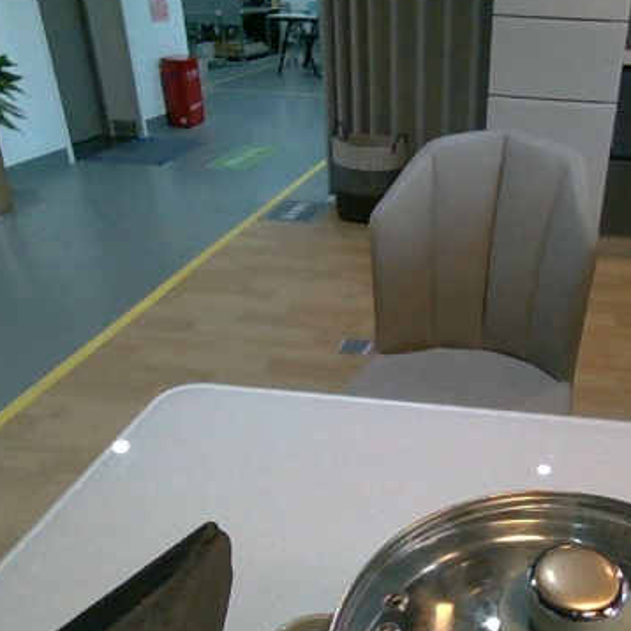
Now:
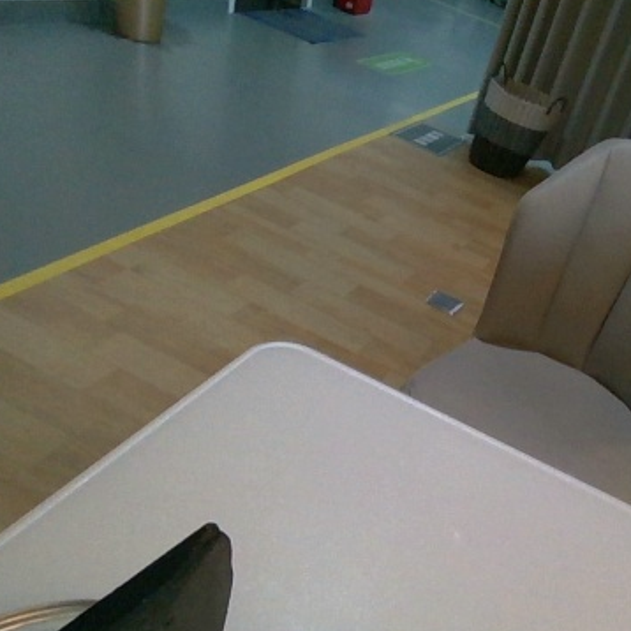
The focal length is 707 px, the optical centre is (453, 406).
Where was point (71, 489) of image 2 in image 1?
[18, 546]
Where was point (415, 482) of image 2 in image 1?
[325, 452]
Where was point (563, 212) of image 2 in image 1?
[411, 216]
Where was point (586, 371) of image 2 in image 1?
[487, 349]
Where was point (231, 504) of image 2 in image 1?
[166, 516]
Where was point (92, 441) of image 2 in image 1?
hidden
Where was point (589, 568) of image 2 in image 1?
[495, 469]
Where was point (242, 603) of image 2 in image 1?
hidden
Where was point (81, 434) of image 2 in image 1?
hidden
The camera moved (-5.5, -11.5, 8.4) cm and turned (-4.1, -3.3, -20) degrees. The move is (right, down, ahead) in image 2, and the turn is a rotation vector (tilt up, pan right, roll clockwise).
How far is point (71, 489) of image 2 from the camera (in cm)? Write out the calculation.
Same point in image 1: (18, 546)
Lens distortion: small
Corrected for the turn = (18, 546) rotated by (4.1, 3.3, 20) degrees = (61, 348)
Shift in y = 348 - 489 = -141 px
Pixels from centre = 348 - 406 = -58 px
Depth = (focal length · move down - pixels from centre · move ahead) / shift = (707 · (-11.5) - (-58) · 8.4) / (-141) = (-8130.5 - (-487.2)) / (-141) = -7643.3 / (-141) = 54.2 cm
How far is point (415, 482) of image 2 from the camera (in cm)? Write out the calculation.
Same point in image 1: (325, 452)
Lens distortion: small
Corrected for the turn = (325, 452) rotated by (4.1, 3.3, 20) degrees = (367, 363)
Shift in y = 363 - 482 = -119 px
Pixels from centre = 363 - 406 = -43 px
Depth = (focal length · move down - pixels from centre · move ahead) / shift = (707 · (-11.5) - (-43) · 8.4) / (-119) = (-8130.5 - (-361.2)) / (-119) = -7769.3 / (-119) = 65.3 cm
